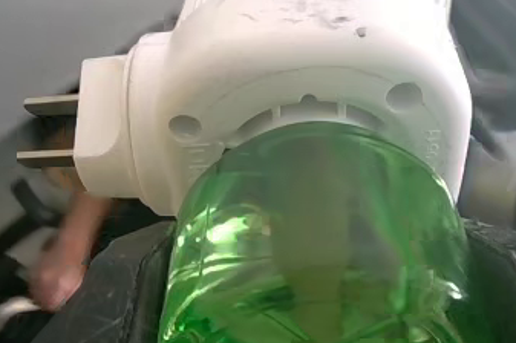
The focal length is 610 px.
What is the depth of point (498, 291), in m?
0.075
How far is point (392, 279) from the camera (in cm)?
7.0
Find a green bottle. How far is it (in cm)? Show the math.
Location: (320, 325)
Edge pixels: (169, 284), (466, 284)
Apparent size = 466 − 169 = 297 px
Physical size ≈ 3.6 cm
Distance = focal length × physical size ÷ apparent size = 610 × 3.6 ÷ 297 = 7.4 cm
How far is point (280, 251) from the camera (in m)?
0.072
